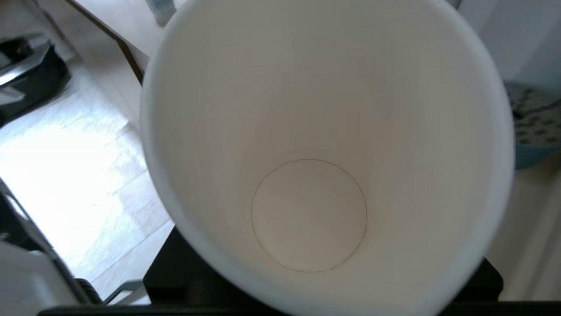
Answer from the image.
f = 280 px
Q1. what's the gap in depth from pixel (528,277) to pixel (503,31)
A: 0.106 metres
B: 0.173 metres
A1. A

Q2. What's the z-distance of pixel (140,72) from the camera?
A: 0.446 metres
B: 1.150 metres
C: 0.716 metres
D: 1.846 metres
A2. C

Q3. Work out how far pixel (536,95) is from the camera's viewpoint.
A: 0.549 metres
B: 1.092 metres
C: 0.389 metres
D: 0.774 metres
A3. C

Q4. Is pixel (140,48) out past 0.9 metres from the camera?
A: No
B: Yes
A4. A

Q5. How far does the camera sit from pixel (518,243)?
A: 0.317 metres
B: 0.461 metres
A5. A

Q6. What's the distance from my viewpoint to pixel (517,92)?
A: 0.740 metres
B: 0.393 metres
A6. B

